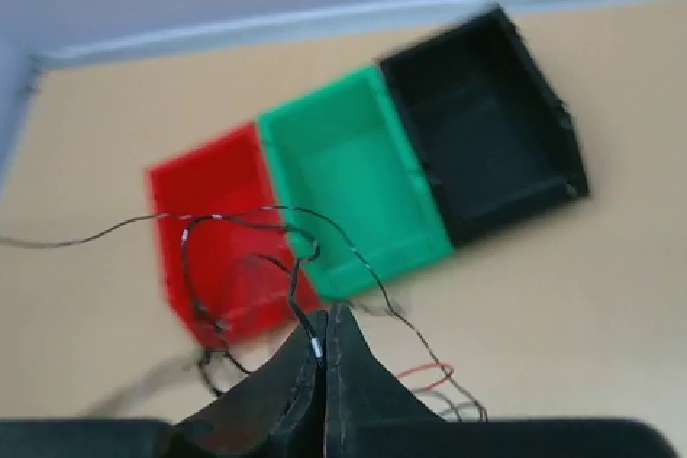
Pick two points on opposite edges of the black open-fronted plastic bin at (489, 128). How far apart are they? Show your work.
True size ≈ 17.6 cm
Edge pixels: (449, 29), (525, 216)
Size in the image = √((525 - 449)² + (216 - 29)²) = 202 px
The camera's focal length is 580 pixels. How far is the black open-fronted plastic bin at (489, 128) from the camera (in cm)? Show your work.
Distance from the camera = focal length · true size / size in the image = 580 · 17.6 / 202 = 50.5 cm
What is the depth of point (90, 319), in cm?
58.6
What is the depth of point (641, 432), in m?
0.034
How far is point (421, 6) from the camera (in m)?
0.609
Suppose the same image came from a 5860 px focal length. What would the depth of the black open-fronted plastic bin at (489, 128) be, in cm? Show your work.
Distance from the camera = focal length · true size / size in the image = 5860 · 17.6 / 202 = 510.6 cm
